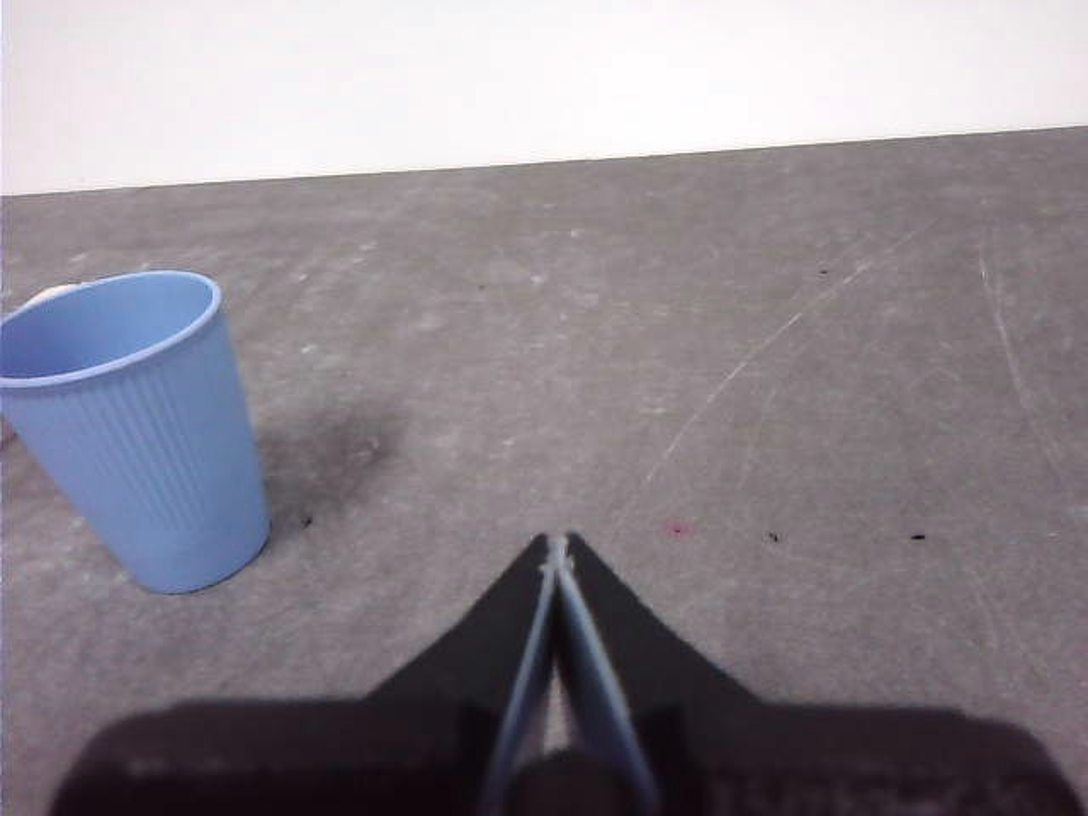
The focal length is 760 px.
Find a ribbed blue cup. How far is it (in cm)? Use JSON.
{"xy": [123, 398], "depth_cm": 24.2}
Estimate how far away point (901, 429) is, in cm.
34.0
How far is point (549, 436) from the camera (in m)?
0.37
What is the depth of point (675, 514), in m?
0.31
